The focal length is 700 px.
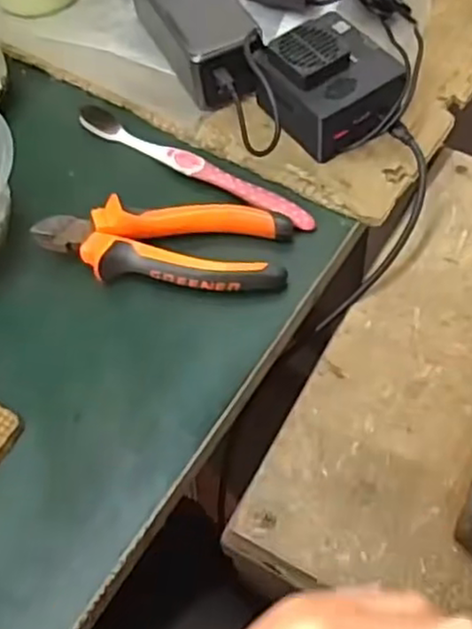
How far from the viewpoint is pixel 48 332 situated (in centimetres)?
42.2

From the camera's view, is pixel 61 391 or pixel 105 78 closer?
pixel 61 391

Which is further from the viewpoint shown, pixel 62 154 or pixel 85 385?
pixel 62 154

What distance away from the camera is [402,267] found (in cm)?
43.9

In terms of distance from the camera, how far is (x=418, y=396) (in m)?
0.399

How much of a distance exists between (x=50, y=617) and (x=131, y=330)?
6.06 inches

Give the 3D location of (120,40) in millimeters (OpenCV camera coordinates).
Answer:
(-86, -205, 517)

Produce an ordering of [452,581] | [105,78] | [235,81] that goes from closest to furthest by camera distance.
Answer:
[452,581], [235,81], [105,78]

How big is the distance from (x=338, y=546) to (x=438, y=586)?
5.3 centimetres

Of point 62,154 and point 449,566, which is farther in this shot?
point 62,154

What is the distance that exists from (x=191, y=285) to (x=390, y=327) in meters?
0.123

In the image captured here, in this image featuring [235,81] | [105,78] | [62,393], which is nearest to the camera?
[62,393]

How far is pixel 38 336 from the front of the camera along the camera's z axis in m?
0.421

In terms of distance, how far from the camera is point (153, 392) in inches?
15.54

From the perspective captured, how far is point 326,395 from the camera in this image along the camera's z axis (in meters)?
0.405

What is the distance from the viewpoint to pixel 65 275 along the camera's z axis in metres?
0.439

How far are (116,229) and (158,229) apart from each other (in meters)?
0.025

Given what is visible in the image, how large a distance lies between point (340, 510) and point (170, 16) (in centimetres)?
33.3

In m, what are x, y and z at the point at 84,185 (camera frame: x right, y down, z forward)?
(-0.103, -0.088, 0.479)

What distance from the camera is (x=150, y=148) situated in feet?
1.547

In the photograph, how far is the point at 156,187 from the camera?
47.5cm

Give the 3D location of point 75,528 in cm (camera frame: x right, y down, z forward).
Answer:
(-7.9, 10.6, 36.4)

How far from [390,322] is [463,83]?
18.9cm
